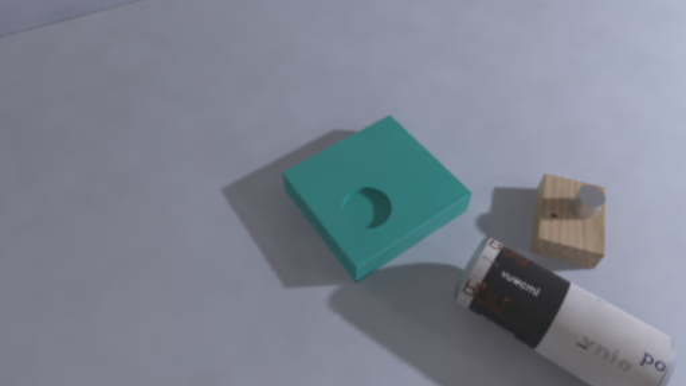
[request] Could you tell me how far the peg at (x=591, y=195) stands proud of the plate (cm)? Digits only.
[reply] 1.8
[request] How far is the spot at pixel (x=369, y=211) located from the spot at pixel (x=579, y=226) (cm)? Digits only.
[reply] 16.6
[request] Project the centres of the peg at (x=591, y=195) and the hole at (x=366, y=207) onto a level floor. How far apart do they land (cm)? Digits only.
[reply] 17.6
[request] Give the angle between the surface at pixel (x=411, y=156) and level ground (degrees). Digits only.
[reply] 0
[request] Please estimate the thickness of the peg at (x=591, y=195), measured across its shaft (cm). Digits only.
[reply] 2.1
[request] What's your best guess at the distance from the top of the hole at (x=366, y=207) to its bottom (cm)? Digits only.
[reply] 0.7
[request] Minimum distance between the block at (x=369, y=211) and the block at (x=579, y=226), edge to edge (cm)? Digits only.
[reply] 5.6
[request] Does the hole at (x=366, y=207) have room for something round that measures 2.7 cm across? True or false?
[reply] True.
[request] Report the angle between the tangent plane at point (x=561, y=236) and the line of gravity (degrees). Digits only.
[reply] 88
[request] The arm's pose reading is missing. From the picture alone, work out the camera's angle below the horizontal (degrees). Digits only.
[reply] 55
